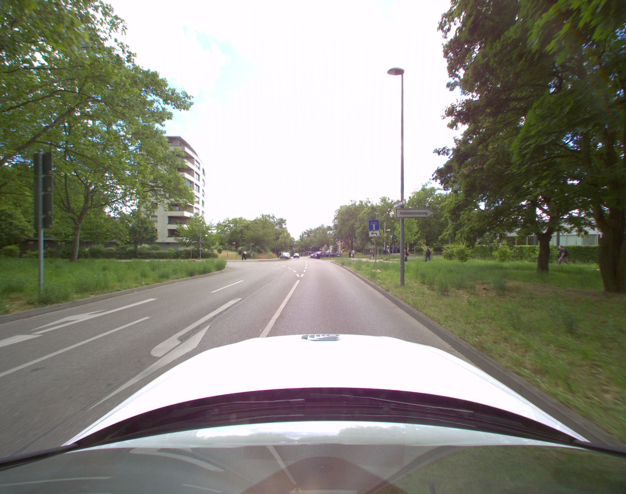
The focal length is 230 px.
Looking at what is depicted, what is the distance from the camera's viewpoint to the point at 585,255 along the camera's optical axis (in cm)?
1847

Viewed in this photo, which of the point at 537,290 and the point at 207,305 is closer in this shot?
the point at 207,305

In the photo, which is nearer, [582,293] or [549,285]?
[582,293]

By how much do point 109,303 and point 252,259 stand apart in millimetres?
32266

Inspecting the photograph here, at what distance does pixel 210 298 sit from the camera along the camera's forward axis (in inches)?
282

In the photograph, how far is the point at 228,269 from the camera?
18.1m

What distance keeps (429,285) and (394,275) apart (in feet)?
8.86

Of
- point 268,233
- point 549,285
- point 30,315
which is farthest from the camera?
point 268,233

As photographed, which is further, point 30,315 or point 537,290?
point 537,290

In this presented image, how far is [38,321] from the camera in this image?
201 inches

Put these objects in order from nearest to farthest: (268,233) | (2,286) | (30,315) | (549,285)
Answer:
(30,315) < (2,286) < (549,285) < (268,233)

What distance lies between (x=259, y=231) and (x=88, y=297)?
39764mm

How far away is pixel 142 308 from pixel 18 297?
337 centimetres

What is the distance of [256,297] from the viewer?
7.46 metres

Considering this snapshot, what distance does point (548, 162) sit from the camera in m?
4.75

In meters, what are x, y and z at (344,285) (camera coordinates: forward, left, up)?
(9.53, -1.10, -1.60)

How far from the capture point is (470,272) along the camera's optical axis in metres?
9.61

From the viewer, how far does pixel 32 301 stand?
5.89 meters

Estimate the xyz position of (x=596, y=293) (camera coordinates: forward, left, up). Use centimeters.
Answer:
(628, -747, -126)

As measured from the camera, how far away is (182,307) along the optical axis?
6.01 metres

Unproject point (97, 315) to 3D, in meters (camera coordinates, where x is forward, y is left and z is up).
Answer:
(5.51, 5.18, -1.62)

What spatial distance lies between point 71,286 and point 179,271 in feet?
19.3

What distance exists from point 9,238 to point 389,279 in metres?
45.4
